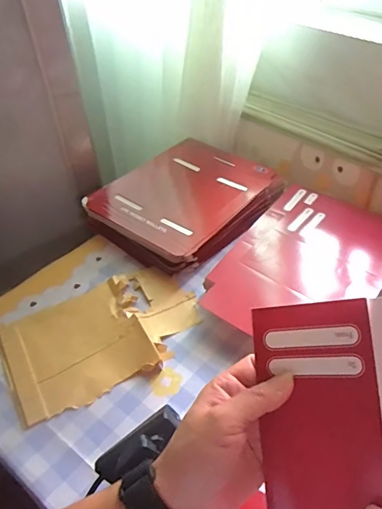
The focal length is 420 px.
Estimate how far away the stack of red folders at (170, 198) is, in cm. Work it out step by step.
Endpoints: (115, 245), (257, 163)
Physical span ≈ 26.1 cm
Span in pixels = √((257 − 115)² + (245 − 163)²) = 164 px
Depth = focal length × physical span / span in pixels = 420 × 26.1 / 164 = 66.8 cm
